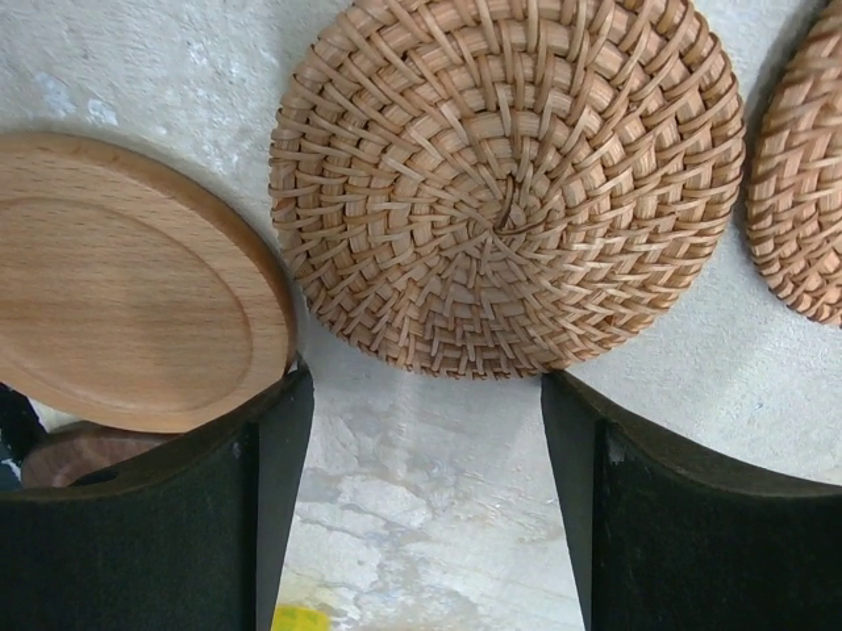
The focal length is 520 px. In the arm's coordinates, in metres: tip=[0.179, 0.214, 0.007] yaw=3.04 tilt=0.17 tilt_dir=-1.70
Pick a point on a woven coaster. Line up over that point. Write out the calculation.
Woven coaster: pixel (507, 176)
Going straight down, the gripper lands at: (425, 376)
Offset right in the picture ~ 0.017 m
Offset up in the picture ~ 0.064 m
Picture right, in the arm's axes = (cos(yaw), sin(yaw)) = (cos(3.04), sin(3.04)) = (-0.995, 0.101)
Picture up, in the arm's axes = (-sin(yaw), cos(yaw)) = (-0.101, -0.995)
Move = offset right * picture right + offset up * picture up = 0.017 * (-0.995, 0.101) + 0.064 * (-0.101, -0.995) = (-0.023, -0.062) m
Target = tip + move = (0.179, 0.214) + (-0.023, -0.062) = (0.156, 0.152) m
Distance to move = sqrt((-0.023)**2 + (-0.062)**2) = 0.066 m
Already lined up (within 0.02 m)? 0.066 >= 0.02, so no
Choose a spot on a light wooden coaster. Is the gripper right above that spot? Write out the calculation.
Light wooden coaster: pixel (148, 318)
Going straight down, the gripper lands at: (425, 376)
Offset right in the picture ~ -0.069 m
Offset up in the picture ~ 0.027 m
Picture right, in the arm's axes = (cos(yaw), sin(yaw)) = (cos(3.04), sin(3.04)) = (-0.995, 0.101)
Picture up, in the arm's axes = (-sin(yaw), cos(yaw)) = (-0.101, -0.995)
Move = offset right * picture right + offset up * picture up = -0.069 * (-0.995, 0.101) + 0.027 * (-0.101, -0.995) = (0.066, -0.034) m
Target = tip + move = (0.179, 0.214) + (0.066, -0.034) = (0.245, 0.180) m
Distance to move = sqrt(0.066**2 + (-0.034)**2) = 0.074 m
Lined up (within 0.02 m)? 0.074 >= 0.02, so no
